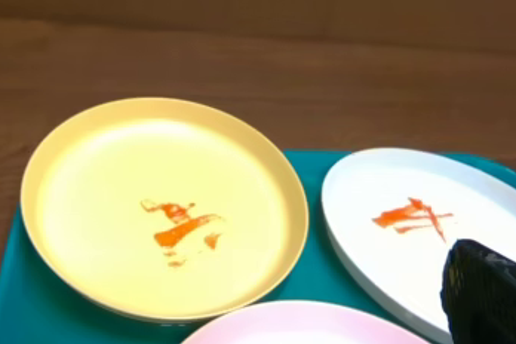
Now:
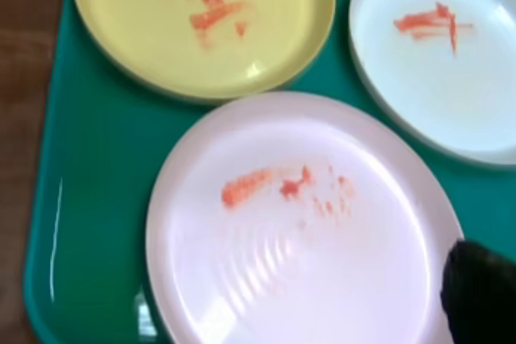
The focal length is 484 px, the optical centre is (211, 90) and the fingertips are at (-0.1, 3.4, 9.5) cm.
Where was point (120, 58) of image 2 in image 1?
[80, 286]
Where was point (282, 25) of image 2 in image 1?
[256, 234]
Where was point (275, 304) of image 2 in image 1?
out of view
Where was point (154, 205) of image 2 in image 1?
out of view
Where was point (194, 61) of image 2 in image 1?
[163, 279]
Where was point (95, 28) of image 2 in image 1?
[49, 258]
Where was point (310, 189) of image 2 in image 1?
out of view
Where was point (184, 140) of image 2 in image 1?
out of view
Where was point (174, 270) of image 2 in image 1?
out of view
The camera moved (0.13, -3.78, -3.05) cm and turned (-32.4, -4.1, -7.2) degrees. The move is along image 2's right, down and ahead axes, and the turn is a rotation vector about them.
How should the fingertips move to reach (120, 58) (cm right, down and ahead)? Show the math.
In image 1: (80, 286)
Lens distortion: small
Corrected for the turn = (80, 286) rotated by (32.4, 4.1, 7.2) degrees = (118, -13)
Disparity in y = -13 - 58 = -71 px
Pixels from centre = -13 - 90 = -103 px
Depth = (focal length · move down - pixels from centre · move ahead) / disparity = (484 · (-3.78) - (-103) · (-3.05)) / (-71) = (-1829.52 - 314.15) / (-71) = -2143.67 / (-71) = 30.2 cm
Right of the camera = (x - centre x) · depth / focal length = (120 - 211) · 30.2 / 484 = -5.7 cm
Down from the camera = (y - centre y) · depth / focal length = (58 - 90) · 30.2 / 484 = -2.0 cm
Offset = (right, down, depth) - fingertips = (-5.7, -2.0, 30.2) - (-0.1, 3.4, 9.5) = (-5.6, -5.4, 20.7) cm
Between the fingers? no
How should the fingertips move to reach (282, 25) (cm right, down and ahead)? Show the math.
In image 1: (256, 234)
Lens distortion: small
Corrected for the turn = (256, 234) rotated by (32.4, 4.1, 7.2) degrees = (291, -40)
Disparity in y = -40 - 25 = -65 px
Pixels from centre = -40 - 90 = -130 px
Depth = (focal length · move down - pixels from centre · move ahead) / disparity = (484 · (-3.78) - (-130) · (-3.05)) / (-65) = (-1829.52 - 396.5) / (-65) = -2226.02 / (-65) = 34.2 cm
Right of the camera = (x - centre x) · depth / focal length = (282 - 211) · 34.2 / 484 = 5.0 cm
Down from the camera = (y - centre y) · depth / focal length = (25 - 90) · 34.2 / 484 = -4.6 cm
Offset = (right, down, depth) - fingertips = (5.0, -4.6, 34.2) - (-0.1, 3.4, 9.5) = (5.1, -8.0, 24.7) cm
Between the fingers? no
